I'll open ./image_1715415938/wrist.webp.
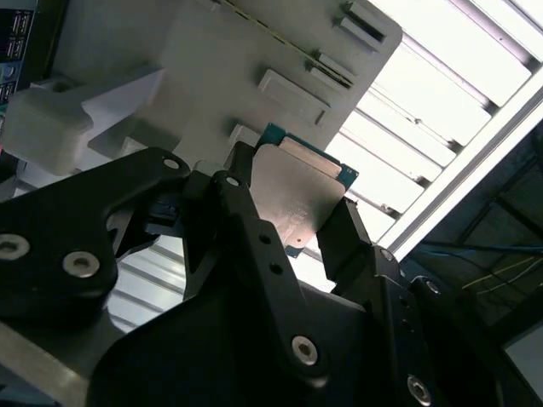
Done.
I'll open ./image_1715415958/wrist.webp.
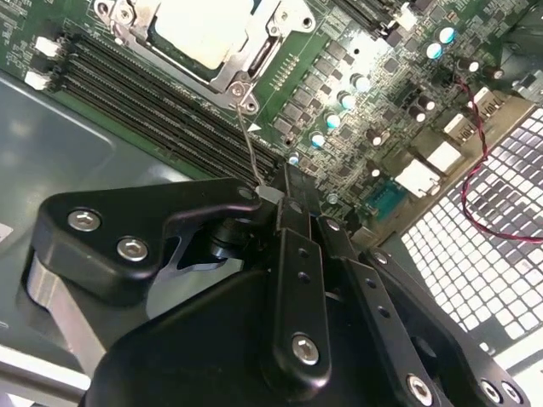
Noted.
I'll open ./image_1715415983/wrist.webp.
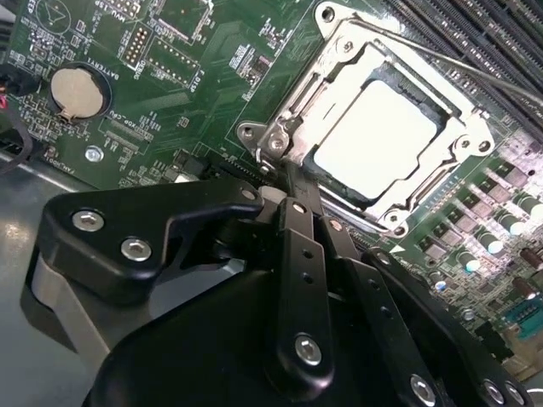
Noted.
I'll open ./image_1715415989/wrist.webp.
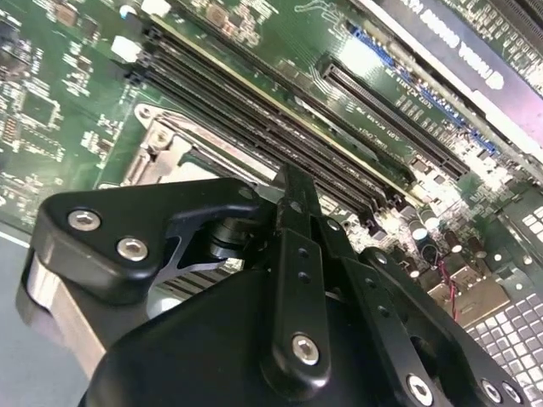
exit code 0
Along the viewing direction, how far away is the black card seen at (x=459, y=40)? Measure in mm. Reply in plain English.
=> Maybe 79 mm.
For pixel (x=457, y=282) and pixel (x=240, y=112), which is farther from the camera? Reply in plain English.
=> Pixel (x=457, y=282), it's more distant.
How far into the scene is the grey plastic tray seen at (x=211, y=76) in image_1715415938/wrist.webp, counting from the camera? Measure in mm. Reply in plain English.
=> Close to 257 mm.
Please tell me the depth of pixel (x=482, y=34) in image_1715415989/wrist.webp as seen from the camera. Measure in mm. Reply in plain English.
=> Roughly 141 mm from the viewpoint.
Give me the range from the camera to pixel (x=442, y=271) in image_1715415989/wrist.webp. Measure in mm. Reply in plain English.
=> Depth: 192 mm.
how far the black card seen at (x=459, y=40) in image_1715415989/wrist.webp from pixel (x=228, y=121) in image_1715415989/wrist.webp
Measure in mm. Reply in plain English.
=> Looks like 109 mm.
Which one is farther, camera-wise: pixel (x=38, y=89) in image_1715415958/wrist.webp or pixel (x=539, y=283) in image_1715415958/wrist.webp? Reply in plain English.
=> Pixel (x=38, y=89) in image_1715415958/wrist.webp is the more distant one.
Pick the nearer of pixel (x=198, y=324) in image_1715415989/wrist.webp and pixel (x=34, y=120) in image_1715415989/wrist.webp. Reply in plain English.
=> Pixel (x=198, y=324) in image_1715415989/wrist.webp is nearer.
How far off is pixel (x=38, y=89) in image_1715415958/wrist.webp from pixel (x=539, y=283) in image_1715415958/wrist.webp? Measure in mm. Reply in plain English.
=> The distance is about 258 mm.
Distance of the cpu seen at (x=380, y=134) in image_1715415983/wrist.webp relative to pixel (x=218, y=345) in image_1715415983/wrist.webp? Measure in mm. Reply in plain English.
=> Approximately 115 mm.
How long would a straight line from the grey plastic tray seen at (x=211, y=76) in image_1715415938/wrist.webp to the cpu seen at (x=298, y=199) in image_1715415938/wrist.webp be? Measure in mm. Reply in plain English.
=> Best guess: 160 mm.
